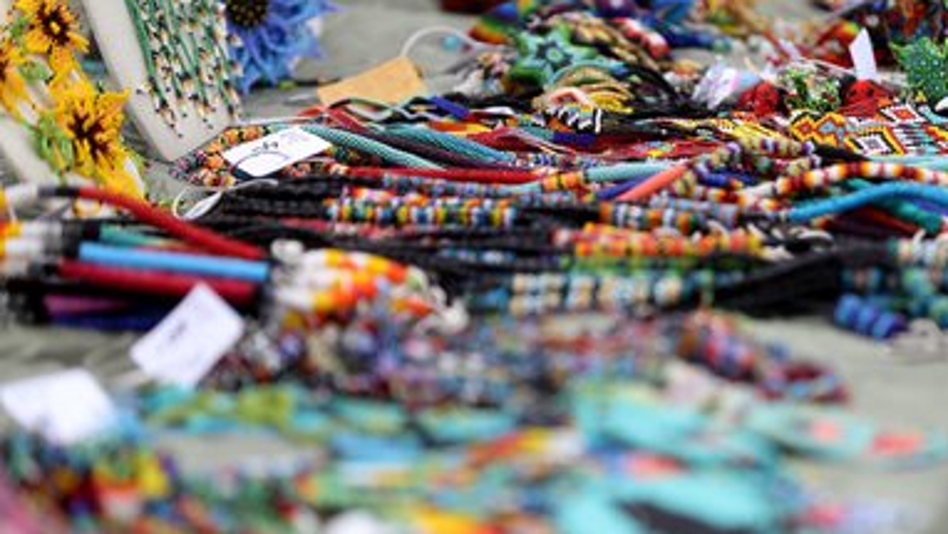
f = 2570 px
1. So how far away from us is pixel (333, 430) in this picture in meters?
0.757 m
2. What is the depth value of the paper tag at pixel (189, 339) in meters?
0.809 m
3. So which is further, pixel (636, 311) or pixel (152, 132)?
pixel (152, 132)
